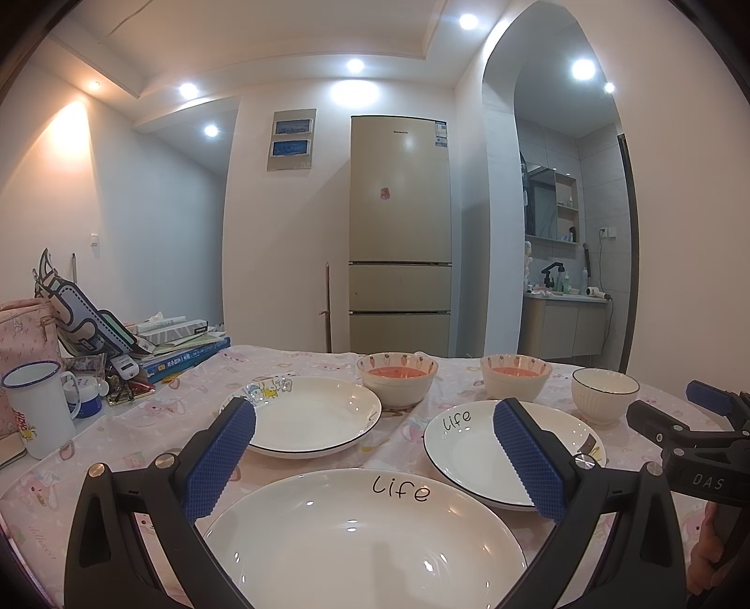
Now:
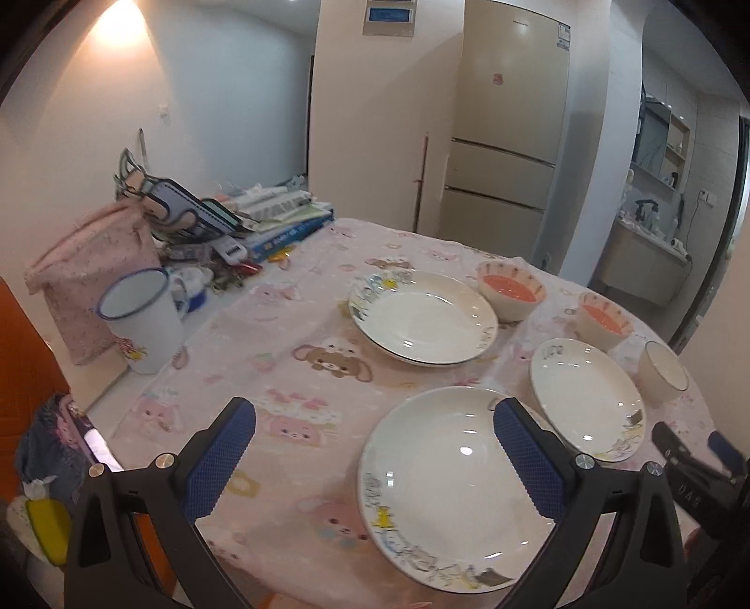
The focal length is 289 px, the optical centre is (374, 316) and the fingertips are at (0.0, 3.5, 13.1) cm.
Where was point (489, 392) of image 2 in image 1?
[362, 471]
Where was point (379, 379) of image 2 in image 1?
[248, 478]
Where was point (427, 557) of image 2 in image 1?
out of view
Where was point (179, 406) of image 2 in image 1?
[57, 487]
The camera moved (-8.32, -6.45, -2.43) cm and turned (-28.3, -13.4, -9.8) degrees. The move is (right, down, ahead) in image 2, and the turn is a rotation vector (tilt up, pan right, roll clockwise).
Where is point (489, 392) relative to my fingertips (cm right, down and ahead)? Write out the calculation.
In image 1: (362, 471)
Lens distortion: too large to triangulate
Depth ≈ 28.0 cm
Right of the camera ≈ 12.1 cm
Down from the camera ≈ 8.0 cm
Offset = (right, down, depth) − fingertips = (12.1, 8.0, 28.0) − (0.0, 3.5, 13.1) = (12.1, 4.5, 14.9) cm
Would the fingertips close on that exact spot? no
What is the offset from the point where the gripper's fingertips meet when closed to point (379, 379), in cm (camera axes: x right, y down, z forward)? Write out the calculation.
In image 1: (248, 478)
Lens distortion: too large to triangulate
Depth ≈ 32.3 cm
Right of the camera ≈ 0.5 cm
Down from the camera ≈ 7.2 cm
Offset = (right, down, depth) − fingertips = (0.5, 7.2, 32.3) − (0.0, 3.5, 13.1) = (0.5, 3.7, 19.2) cm
Would the fingertips close on that exact spot? no
